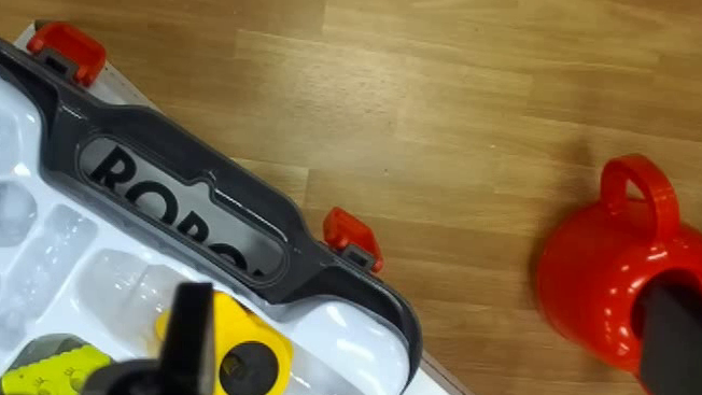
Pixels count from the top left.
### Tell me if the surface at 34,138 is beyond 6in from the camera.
Yes

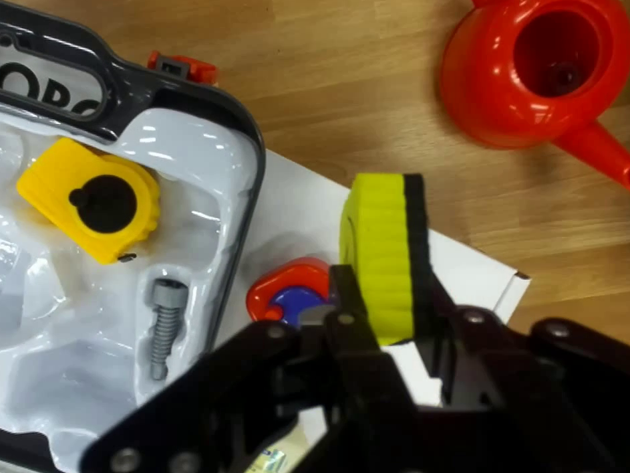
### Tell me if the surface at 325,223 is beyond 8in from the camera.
Yes

